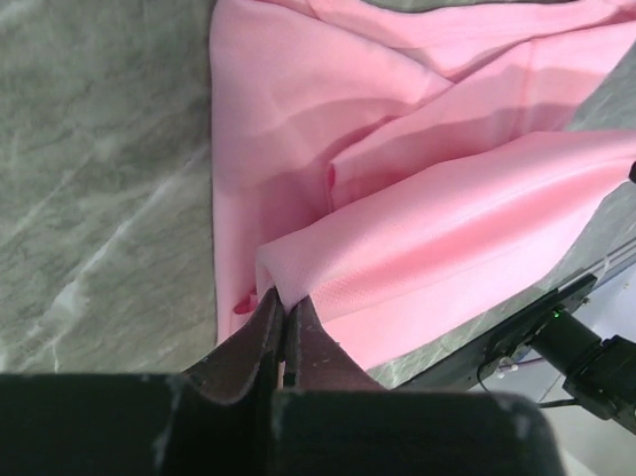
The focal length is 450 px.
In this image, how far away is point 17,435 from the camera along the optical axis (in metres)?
0.031

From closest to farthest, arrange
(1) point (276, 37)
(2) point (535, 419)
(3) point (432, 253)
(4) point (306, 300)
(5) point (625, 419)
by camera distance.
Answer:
(2) point (535, 419) → (4) point (306, 300) → (1) point (276, 37) → (3) point (432, 253) → (5) point (625, 419)

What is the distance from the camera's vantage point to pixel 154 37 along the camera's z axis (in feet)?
0.446

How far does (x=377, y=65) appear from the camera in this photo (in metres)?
0.183

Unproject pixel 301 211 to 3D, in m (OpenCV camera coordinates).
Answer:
(-0.007, -0.012, 0.205)

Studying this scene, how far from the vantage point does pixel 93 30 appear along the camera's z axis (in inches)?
4.97

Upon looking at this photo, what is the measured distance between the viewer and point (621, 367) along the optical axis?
47.9cm

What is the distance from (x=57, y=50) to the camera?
0.407 feet

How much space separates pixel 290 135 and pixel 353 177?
3.9cm

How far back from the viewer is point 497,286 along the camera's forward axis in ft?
0.901

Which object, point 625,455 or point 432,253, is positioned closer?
point 432,253

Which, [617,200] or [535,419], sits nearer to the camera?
[535,419]

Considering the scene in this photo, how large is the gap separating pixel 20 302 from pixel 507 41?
242 mm

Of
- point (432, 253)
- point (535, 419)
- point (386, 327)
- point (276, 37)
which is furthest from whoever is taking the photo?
point (386, 327)

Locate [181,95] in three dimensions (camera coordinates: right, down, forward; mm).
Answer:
(-46, -48, 151)

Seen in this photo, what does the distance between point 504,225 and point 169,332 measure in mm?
170

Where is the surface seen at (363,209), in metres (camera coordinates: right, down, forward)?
(0.017, -0.010, 0.169)

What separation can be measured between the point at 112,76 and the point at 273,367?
10.6cm

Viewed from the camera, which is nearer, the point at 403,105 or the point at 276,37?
the point at 276,37

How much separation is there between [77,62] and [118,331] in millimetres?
117

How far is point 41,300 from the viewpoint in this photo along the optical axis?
0.166m

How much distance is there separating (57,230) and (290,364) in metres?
0.112

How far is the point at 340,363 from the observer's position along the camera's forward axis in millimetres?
86
